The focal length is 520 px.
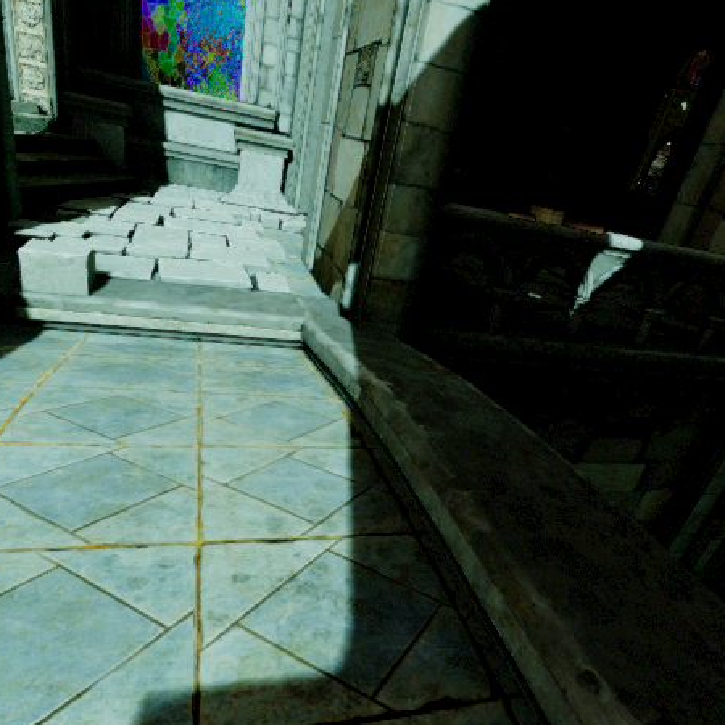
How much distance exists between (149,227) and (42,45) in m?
3.76

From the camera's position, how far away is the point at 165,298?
4686mm

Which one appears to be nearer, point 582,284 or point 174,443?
point 174,443

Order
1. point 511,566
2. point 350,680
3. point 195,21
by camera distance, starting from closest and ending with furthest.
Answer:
point 350,680 < point 511,566 < point 195,21

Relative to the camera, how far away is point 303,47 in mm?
8974

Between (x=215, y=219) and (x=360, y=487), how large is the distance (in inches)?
250

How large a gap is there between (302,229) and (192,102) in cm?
277

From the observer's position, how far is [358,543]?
2.10 metres

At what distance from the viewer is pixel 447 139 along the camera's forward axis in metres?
4.49

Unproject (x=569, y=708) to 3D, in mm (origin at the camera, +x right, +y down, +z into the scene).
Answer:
(536, 897, 1270)

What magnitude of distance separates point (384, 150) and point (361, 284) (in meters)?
1.17

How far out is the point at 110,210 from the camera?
23.3ft

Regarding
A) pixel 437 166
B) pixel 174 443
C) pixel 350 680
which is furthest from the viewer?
pixel 437 166

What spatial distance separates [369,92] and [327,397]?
3.03 meters

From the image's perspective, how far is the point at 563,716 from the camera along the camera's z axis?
129cm

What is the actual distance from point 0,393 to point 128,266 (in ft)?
8.47

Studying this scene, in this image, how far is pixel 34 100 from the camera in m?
8.17

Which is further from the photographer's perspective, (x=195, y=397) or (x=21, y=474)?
(x=195, y=397)

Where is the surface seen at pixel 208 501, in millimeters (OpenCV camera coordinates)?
(-664, 607, 2195)

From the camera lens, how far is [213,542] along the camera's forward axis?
1.96 m

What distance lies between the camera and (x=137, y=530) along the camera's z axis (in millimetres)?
1953

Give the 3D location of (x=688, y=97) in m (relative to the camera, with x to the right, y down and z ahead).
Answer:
(19.39, -15.62, 31.64)

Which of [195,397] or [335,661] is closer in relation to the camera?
[335,661]
